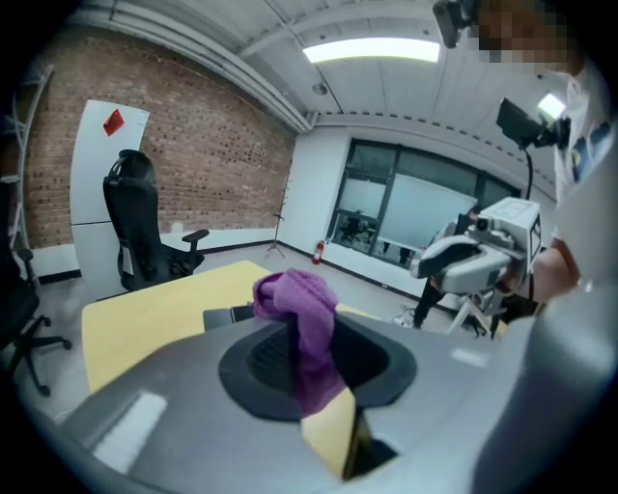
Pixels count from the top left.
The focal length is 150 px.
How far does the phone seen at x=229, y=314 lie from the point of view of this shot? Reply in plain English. 0.7 ft, roughly.
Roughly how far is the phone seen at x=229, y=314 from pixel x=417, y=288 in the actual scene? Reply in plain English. Roughly 9.4 ft.
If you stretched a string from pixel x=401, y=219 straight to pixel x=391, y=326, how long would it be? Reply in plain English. Just about 9.3 ft.
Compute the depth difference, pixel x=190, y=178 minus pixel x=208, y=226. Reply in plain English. Looks like -1.4 ft.
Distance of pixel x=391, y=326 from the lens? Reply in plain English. Roughly 0.2 ft.
